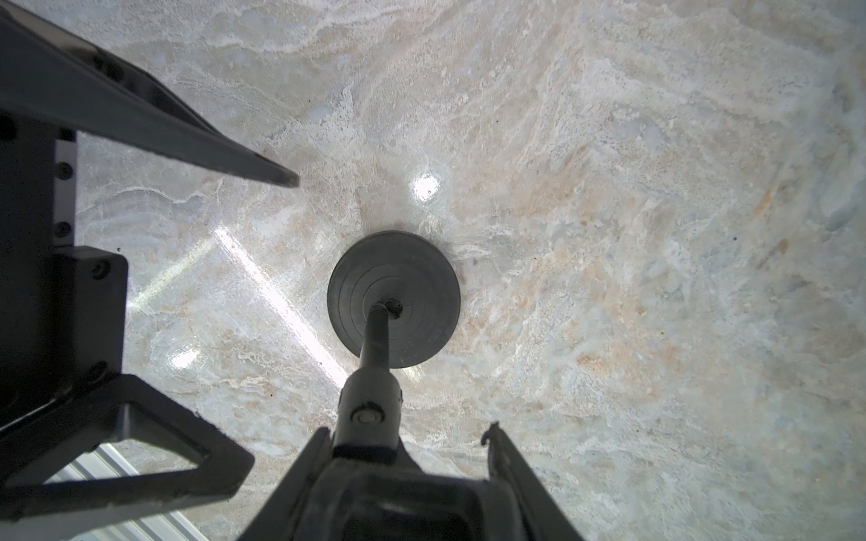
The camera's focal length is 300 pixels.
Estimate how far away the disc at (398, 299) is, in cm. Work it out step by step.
Real size: about 11.3 cm
Opposite edges: (331, 276), (457, 320)
Size in pixels = sqrt((457 - 331)^2 + (320 - 276)^2) = 133 px
Depth = focal length * real size / size in pixels = 300 * 11.3 / 133 = 25.5 cm
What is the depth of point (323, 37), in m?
0.224
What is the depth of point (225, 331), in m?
0.272
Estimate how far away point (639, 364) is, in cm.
28.5
